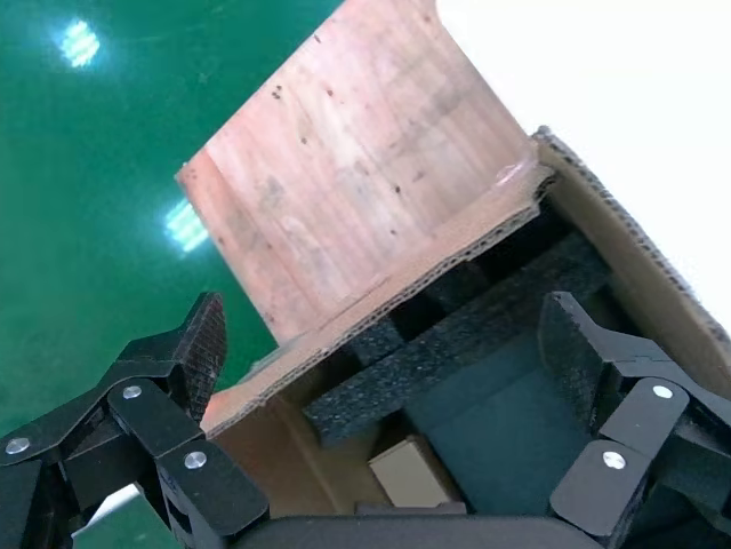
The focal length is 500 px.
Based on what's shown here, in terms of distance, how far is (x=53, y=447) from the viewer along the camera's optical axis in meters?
0.090

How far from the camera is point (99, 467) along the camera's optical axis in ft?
0.316

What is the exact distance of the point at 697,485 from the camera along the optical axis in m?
0.102

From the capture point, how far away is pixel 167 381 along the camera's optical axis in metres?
0.114

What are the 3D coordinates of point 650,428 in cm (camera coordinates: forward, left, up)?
(9.5, -5.3, -2.9)

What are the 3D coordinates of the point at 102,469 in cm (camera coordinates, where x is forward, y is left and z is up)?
(9.7, 5.3, -3.9)

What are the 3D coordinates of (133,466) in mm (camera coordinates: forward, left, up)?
(102, 49, -40)

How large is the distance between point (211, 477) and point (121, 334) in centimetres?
40.9

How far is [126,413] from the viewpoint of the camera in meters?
0.098

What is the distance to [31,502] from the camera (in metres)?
0.077

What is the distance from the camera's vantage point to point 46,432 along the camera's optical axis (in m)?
0.094

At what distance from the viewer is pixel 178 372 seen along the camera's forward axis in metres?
0.118

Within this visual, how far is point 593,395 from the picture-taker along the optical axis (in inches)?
4.91
